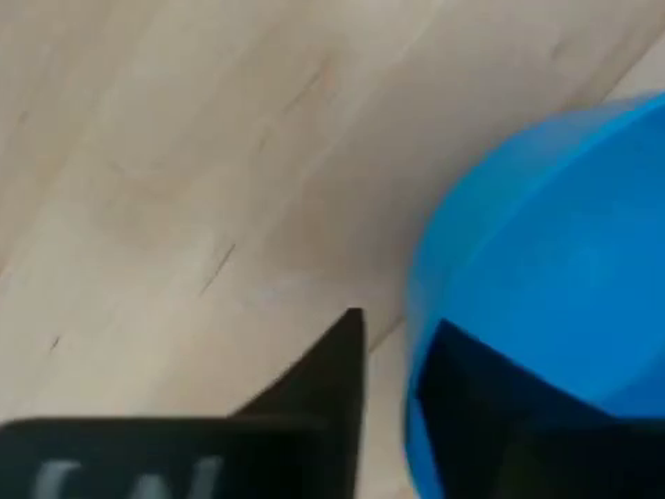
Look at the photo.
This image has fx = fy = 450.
**What's the depth to the point at 441,344?**
3.3 inches

**Estimate how far from the lens the point at 90,85 is.**
3.9 inches

**Work out how far the point at 643,390 is from the camera's viewpoint.**
5.3 inches

**Which of the point at 478,440 and the point at 128,171 is at the front, depth-wise?**
the point at 478,440

**Give the 3D distance separating the point at 90,85 and the point at 403,63.**
2.8 inches

**I need the actual distance from the point at 207,345 to the point at 441,344, not the on-screen one.**
2.9 inches

**Checking: how far is the point at 403,63 from my camera right now?**
4.2 inches

